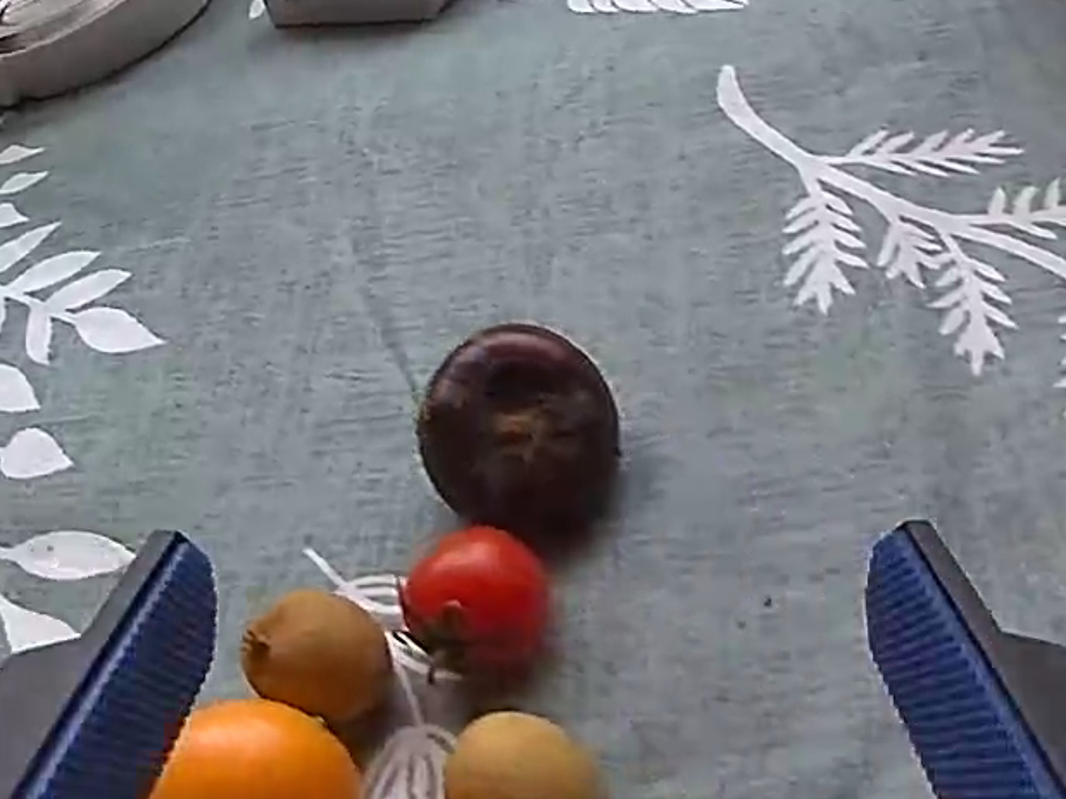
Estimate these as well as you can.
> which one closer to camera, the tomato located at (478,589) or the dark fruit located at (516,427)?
tomato
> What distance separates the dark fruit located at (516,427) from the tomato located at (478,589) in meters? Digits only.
0.038
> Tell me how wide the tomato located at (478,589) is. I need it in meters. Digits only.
0.027
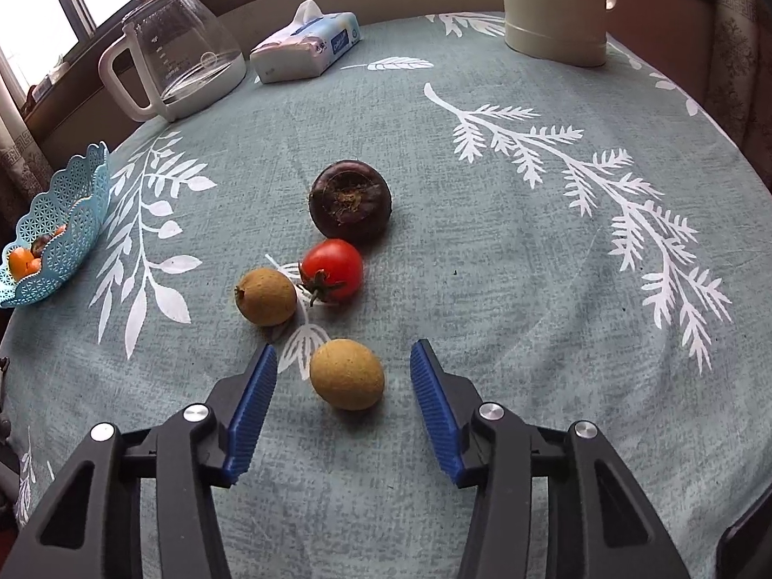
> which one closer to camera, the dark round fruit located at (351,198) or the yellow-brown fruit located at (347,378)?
yellow-brown fruit
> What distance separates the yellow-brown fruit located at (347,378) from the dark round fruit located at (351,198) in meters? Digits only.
0.087
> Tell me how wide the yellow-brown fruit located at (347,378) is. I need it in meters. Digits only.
0.026
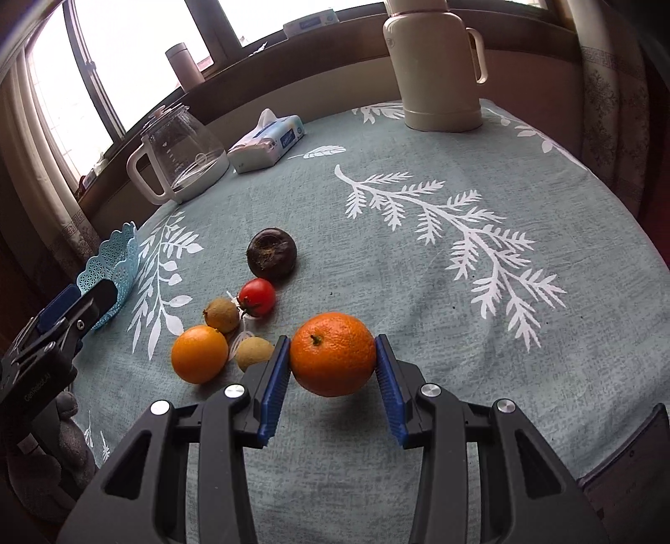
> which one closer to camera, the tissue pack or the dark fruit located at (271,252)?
dark fruit
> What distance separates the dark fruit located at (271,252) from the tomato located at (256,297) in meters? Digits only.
0.041
